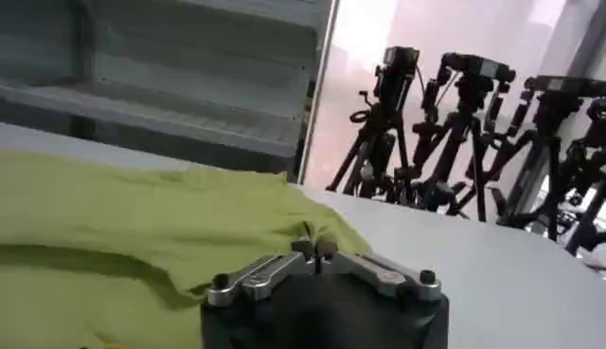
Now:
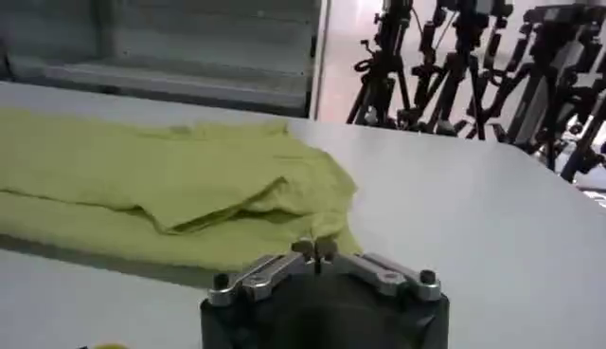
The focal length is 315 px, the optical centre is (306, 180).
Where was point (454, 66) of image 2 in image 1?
[455, 127]
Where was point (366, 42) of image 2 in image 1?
[365, 93]
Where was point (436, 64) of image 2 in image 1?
[438, 123]
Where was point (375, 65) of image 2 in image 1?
[373, 119]
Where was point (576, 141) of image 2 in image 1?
[575, 213]
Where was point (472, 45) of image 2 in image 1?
[475, 107]
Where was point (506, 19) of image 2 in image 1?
[508, 84]
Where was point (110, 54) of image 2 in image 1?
[86, 78]
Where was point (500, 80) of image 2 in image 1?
[499, 143]
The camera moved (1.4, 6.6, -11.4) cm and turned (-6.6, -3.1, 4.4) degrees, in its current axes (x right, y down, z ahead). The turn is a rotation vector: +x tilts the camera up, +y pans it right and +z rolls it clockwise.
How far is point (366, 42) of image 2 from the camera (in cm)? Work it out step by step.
Same point in image 1: (365, 93)
Lens distortion: small
Without the rotation = (365, 93) rotated by (6.6, 3.1, -4.4) degrees = (377, 46)
Shift in x = 377 - 366 = 11 px
Pixels from centre = 377 - 306 = 71 px
Depth = (focal length * move right - pixels from centre * move ahead) / shift = (315 * 1.4 - 71 * (-11.4)) / 11 = (441 - (-809.4)) / 11 = 1250.4 / 11 = 113.7 cm
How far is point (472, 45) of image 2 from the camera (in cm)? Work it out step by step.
Same point in image 1: (475, 107)
Lens distortion: small
Without the rotation = (475, 107) rotated by (6.6, 3.1, -4.4) degrees = (497, 50)
Shift in x = 497 - 472 = 25 px
Pixels from centre = 497 - 306 = 191 px
Depth = (focal length * move right - pixels from centre * move ahead) / shift = (315 * 1.4 - 191 * (-11.4)) / 25 = (441 - (-2177.4)) / 25 = 2618.4 / 25 = 104.7 cm
